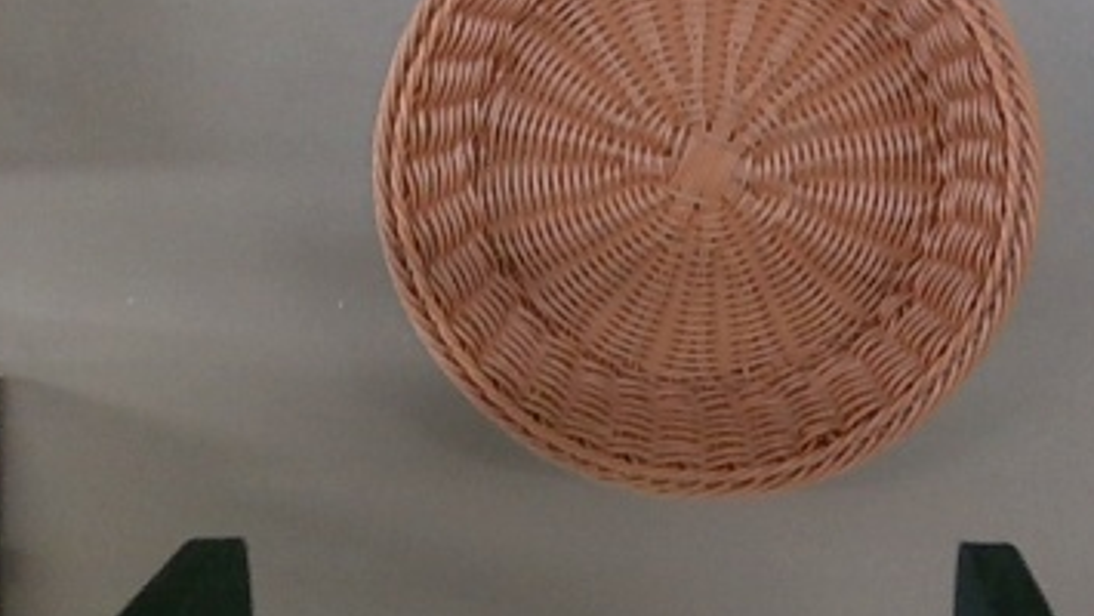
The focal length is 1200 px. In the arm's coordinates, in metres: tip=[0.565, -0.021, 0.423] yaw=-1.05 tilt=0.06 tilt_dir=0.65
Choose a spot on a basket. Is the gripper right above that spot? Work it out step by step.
Basket: at (710, 158)
Spot straight below the gripper: (678, 196)
Offset right in the picture ~ 0.015 m
Offset up in the picture ~ 0.019 m
Picture right, in the arm's axes = (cos(yaw), sin(yaw)) = (cos(-1.05), sin(-1.05)) = (0.498, -0.867)
Picture up, in the arm's axes = (-sin(yaw), cos(yaw)) = (0.867, 0.498)
Move = offset right * picture right + offset up * picture up = 0.015 * (0.498, -0.867) + 0.019 * (0.867, 0.498) = (0.024, -0.004) m
Goal = tip + move = (0.565, -0.021) + (0.024, -0.004) = (0.589, -0.025) m
Distance to move = sqrt(0.024**2 + (-0.004)**2) = 0.024 m
Lined up (within 0.02 m)? 0.024 >= 0.02, so no
